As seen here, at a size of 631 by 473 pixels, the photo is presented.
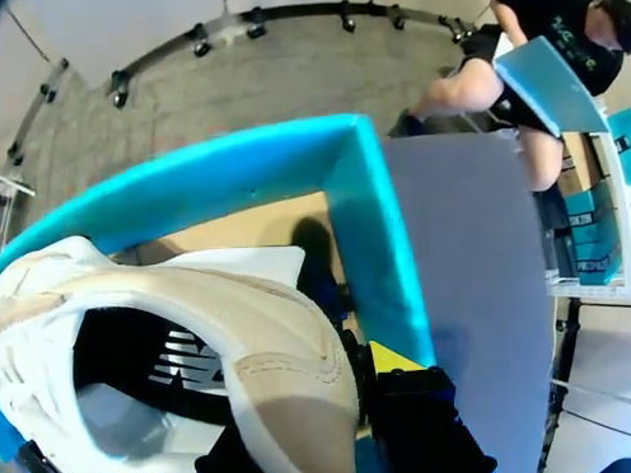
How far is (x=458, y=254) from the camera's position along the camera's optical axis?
0.955ft

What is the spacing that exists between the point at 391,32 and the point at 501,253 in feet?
5.292

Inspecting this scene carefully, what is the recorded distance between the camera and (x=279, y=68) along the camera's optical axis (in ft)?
3.719

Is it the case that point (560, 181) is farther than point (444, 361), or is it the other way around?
point (560, 181)

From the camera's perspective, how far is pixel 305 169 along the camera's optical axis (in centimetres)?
19.2

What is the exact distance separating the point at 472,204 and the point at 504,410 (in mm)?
327

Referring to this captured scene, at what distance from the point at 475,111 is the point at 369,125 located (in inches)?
30.48

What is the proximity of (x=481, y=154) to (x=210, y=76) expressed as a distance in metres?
1.284

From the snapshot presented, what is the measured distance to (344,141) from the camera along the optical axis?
0.156 meters

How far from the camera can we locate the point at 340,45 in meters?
1.192

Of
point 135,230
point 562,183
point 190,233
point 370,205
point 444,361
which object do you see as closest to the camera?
point 370,205

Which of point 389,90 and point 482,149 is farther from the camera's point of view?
point 389,90

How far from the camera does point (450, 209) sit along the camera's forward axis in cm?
29.6

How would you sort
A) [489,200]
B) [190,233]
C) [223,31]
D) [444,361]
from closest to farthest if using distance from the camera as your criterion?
[190,233] < [444,361] < [489,200] < [223,31]

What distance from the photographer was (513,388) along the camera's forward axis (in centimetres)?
27.7

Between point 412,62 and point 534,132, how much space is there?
2.926ft

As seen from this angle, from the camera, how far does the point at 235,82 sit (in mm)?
1099

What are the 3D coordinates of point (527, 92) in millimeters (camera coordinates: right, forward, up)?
(659, 563, 482)

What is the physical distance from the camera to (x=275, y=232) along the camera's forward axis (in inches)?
10.23

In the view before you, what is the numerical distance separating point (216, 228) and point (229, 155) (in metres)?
0.133

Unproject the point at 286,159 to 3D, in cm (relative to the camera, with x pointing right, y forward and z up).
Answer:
(-1.9, 16.5, 4.9)

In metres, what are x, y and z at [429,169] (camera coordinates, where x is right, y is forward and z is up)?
(0.137, 0.299, 0.083)
